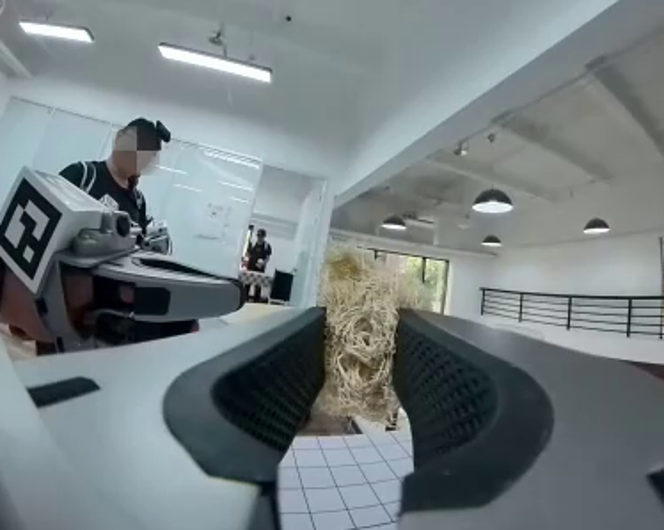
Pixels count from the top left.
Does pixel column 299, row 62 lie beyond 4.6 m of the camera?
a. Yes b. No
b. No
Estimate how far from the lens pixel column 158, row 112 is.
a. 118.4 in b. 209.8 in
a. 118.4 in
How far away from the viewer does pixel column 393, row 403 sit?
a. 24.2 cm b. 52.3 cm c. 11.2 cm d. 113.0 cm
c. 11.2 cm
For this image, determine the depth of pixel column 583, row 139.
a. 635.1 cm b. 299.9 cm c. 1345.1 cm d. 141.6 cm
b. 299.9 cm
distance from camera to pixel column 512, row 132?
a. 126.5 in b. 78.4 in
a. 126.5 in
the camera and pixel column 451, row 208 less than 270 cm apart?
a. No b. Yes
a. No
